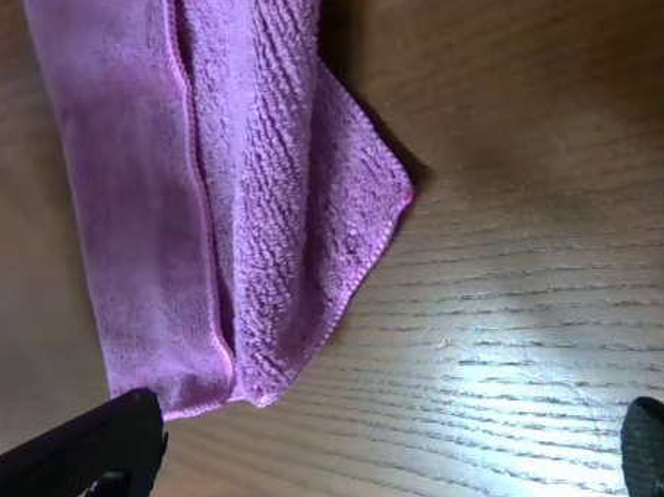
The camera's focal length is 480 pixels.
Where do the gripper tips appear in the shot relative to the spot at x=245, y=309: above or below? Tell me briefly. In the shot, the gripper tips are below the spot at x=245, y=309.
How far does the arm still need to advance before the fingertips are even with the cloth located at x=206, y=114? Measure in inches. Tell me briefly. The cloth located at x=206, y=114: 4.9 inches.
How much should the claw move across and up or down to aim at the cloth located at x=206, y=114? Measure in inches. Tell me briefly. 2.9 inches left and 1.8 inches up.
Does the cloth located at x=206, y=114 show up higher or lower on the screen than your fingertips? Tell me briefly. In the picture, the cloth located at x=206, y=114 appears higher than the fingertips.
